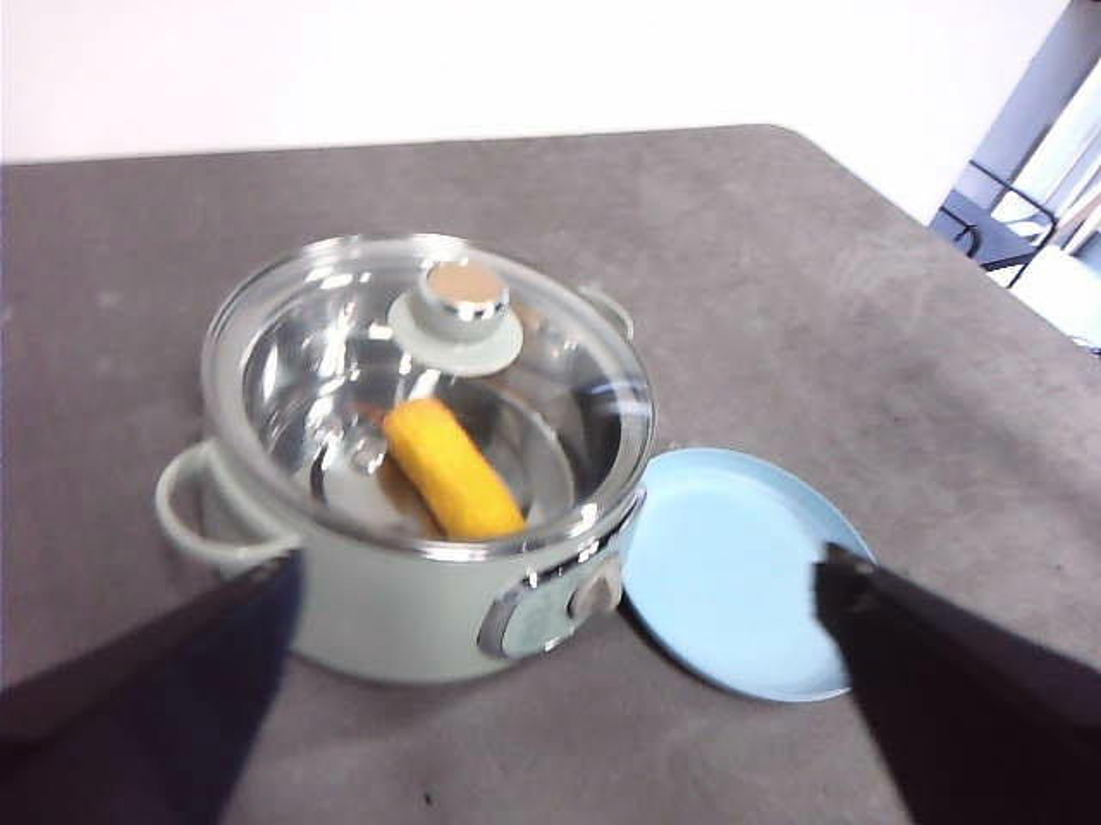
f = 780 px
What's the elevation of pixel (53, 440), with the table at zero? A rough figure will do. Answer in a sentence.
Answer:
Relative to the table, the height of pixel (53, 440) is 0 cm.
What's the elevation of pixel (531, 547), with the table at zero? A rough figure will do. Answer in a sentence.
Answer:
Relative to the table, the height of pixel (531, 547) is 13 cm.
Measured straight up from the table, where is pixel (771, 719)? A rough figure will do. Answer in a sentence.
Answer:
Measured up from the table, pixel (771, 719) is at 0 cm.
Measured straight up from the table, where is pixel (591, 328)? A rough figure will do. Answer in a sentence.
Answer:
Relative to the table, the height of pixel (591, 328) is 12 cm.
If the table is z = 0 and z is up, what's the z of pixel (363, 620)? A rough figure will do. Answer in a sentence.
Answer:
Measured up from the table, pixel (363, 620) is at 8 cm.
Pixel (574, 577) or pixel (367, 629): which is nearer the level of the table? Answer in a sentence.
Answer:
Of pixel (574, 577) and pixel (367, 629), pixel (367, 629) is lower.
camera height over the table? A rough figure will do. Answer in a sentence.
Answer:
The camera is 43 cm above the table.
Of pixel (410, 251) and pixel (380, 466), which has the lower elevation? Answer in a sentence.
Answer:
Of pixel (410, 251) and pixel (380, 466), pixel (380, 466) is lower.
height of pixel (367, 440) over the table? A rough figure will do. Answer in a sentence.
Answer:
Relative to the table, the height of pixel (367, 440) is 4 cm.
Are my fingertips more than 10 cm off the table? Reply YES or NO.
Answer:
YES
